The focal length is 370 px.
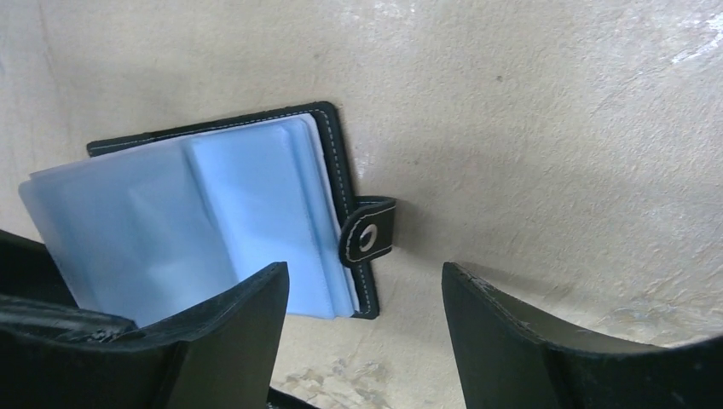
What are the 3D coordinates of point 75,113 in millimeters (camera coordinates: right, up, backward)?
(-163, 54, -204)

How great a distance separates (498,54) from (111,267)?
16.7cm

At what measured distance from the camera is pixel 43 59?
196 millimetres

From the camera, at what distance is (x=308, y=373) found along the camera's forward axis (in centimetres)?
22.1

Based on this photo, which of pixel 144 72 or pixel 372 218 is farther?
pixel 144 72

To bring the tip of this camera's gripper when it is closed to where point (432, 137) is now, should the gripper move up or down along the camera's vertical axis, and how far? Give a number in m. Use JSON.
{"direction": "up", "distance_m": 0.053}

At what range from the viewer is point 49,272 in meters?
0.142

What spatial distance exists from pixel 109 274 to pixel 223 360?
9.8 cm

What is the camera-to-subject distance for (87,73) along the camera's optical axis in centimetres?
18.9

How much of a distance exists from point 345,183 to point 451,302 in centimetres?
6.3

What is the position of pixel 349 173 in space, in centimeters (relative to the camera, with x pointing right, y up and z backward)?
(-0.8, 1.5, -15.7)

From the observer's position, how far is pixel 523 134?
0.417 ft

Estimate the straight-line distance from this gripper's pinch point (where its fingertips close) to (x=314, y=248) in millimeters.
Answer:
31

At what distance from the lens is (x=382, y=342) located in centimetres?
18.9

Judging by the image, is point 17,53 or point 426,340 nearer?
point 426,340

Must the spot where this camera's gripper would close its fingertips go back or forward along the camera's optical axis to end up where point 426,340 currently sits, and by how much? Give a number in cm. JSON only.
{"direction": "forward", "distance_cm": 3.1}

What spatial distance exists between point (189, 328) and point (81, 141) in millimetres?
196

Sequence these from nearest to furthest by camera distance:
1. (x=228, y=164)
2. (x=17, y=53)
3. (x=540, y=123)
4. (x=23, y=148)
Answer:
(x=540, y=123), (x=228, y=164), (x=17, y=53), (x=23, y=148)

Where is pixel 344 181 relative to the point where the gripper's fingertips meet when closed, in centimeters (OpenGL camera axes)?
(-0.8, 3.8, -0.5)

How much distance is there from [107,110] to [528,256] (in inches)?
8.61

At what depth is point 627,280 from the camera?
13.4cm

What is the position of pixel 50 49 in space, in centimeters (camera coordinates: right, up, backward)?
(-16.6, 8.4, -19.2)

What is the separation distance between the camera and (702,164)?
4.43 inches

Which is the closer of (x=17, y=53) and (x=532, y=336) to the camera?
(x=532, y=336)

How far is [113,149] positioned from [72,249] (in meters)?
0.085

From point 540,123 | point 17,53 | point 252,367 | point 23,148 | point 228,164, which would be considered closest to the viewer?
point 252,367

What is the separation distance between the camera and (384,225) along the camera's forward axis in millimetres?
152
